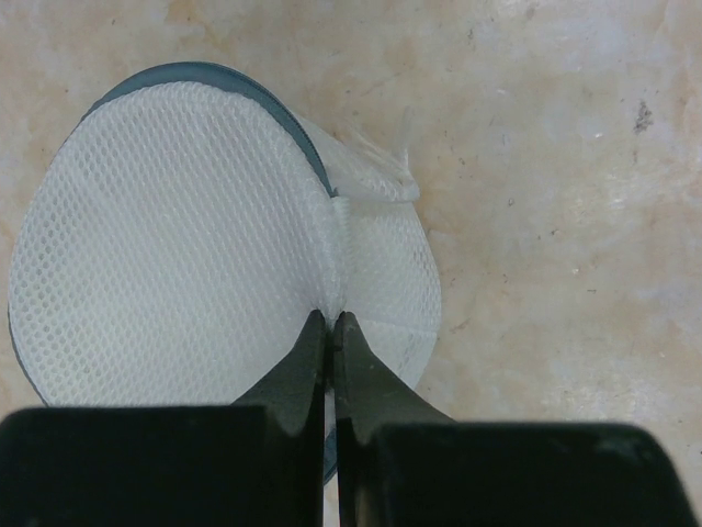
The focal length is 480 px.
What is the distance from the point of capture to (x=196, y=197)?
159mm

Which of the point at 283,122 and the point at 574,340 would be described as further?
the point at 574,340

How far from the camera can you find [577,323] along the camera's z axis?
216mm

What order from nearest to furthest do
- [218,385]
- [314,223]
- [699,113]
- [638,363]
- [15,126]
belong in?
1. [314,223]
2. [218,385]
3. [699,113]
4. [638,363]
5. [15,126]

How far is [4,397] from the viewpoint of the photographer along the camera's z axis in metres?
0.354

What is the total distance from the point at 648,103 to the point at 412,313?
127mm

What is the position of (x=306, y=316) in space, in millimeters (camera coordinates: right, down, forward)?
(-14, 17, 150)

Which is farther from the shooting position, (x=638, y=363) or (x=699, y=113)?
(x=638, y=363)

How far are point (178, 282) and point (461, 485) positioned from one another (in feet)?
0.500

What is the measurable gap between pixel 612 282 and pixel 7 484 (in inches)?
8.82

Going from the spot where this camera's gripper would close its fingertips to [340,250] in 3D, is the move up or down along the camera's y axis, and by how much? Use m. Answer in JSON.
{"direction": "up", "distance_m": 0.023}

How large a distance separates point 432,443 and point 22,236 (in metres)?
0.203

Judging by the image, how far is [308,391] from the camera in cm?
8.6

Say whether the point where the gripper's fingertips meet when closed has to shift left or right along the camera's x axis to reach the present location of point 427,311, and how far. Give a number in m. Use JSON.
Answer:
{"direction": "right", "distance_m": 0.039}

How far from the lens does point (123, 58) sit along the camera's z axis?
0.268m

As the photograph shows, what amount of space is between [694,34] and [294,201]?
0.553 feet

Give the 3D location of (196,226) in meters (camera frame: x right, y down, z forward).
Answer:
(-0.053, -0.013, 0.161)

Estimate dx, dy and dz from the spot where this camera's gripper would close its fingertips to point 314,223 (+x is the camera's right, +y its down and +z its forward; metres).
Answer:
(-0.006, -0.031, -0.006)

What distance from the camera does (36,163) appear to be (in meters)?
0.302

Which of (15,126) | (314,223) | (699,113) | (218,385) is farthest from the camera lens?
(15,126)

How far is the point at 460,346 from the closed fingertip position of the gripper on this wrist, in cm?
10.5

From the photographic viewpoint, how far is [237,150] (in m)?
0.150

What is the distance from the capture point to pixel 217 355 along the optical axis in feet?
0.543

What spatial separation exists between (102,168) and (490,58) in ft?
0.544

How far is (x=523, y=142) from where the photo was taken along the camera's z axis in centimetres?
21.0

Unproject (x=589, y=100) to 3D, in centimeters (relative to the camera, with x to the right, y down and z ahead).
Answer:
(9.9, -6.8, 19.9)

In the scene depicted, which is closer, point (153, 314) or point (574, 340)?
point (153, 314)
